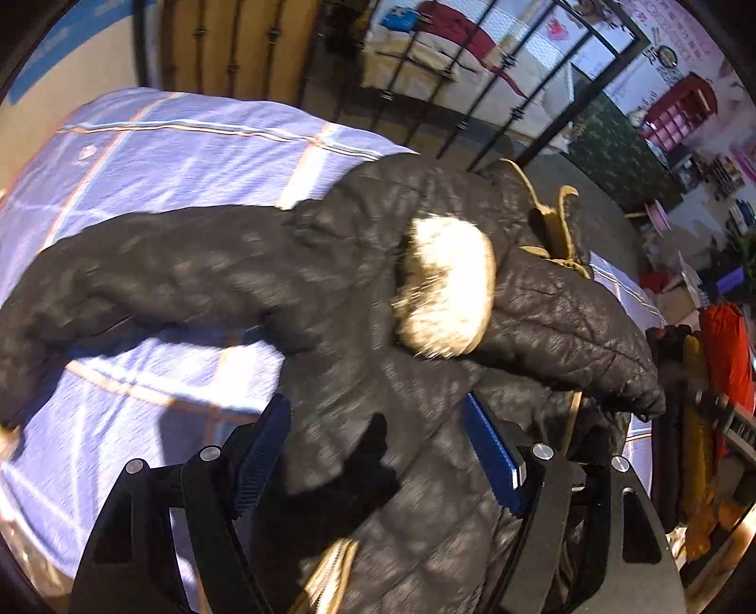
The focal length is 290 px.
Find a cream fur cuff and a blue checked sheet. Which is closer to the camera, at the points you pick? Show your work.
Cream fur cuff: pixel (444, 284), depth: about 18.7 cm
Blue checked sheet: pixel (156, 156), depth: about 22.2 cm
Depths: 18.7 < 22.2
Closer to the camera: cream fur cuff
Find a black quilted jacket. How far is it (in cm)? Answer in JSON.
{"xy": [331, 293], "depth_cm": 18.5}
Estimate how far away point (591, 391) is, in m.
0.227
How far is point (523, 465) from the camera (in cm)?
6.8
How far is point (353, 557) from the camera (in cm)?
14.6
